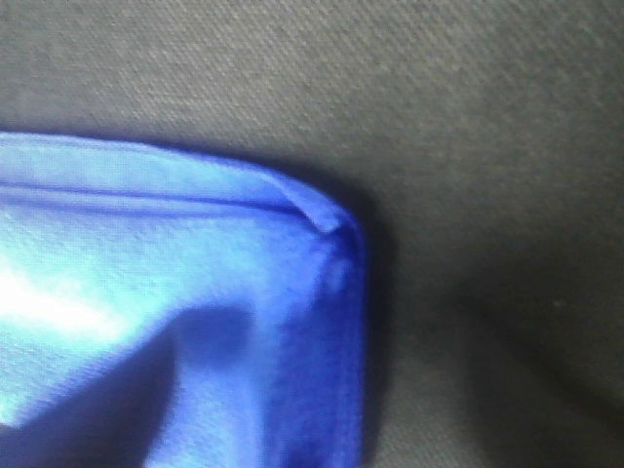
Estimate how far the spot at pixel (319, 179) lies from the spot at pixel (445, 270) in the physical scene.
0.039 meters.

i need the depth for the spot at pixel (109, 200)
0.135 meters.

The spot at pixel (445, 270) is less than 0.07 meters from camera, true? Return a boolean.
False

For this image, determine the depth of the spot at pixel (319, 179).
0.125 meters.

What distance is the spot at pixel (488, 188) from the camera at?
0.112 meters.

Depth estimate for the spot at pixel (489, 210), please.
0.113 meters.

How far away does the spot at pixel (500, 96) sit from the point where this was shot?
0.108 meters.

